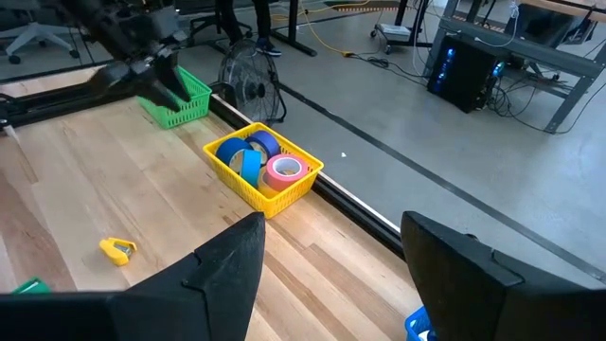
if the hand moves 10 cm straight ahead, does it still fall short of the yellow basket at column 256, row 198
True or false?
true

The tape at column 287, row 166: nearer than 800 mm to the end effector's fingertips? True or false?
true

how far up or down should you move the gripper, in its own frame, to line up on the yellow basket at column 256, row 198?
down by 12.7 cm

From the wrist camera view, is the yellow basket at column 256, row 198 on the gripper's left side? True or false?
true

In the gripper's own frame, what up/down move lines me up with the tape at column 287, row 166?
down by 10.0 cm

